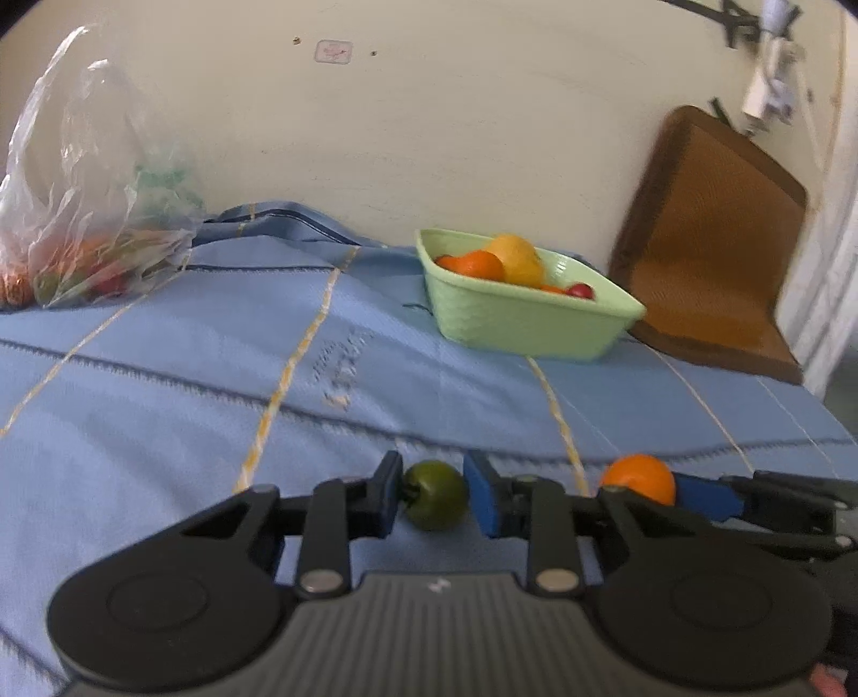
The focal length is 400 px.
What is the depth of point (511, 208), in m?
0.395
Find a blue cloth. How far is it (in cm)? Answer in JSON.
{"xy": [141, 431], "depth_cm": 14.8}
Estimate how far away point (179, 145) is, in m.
0.300
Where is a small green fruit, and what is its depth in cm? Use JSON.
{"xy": [433, 487], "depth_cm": 14.2}
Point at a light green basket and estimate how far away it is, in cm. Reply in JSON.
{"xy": [478, 313], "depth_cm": 25.5}
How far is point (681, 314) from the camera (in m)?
0.426
